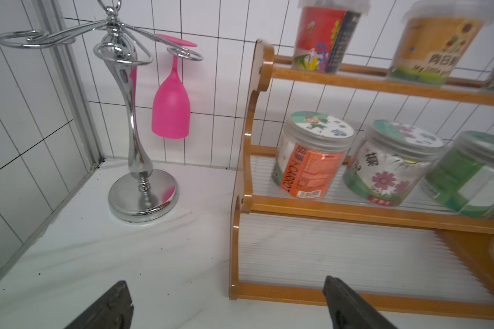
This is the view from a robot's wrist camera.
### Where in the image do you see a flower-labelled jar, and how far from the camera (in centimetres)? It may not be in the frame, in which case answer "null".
(x=389, y=163), 23.3cm

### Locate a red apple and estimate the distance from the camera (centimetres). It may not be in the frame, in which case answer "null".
null

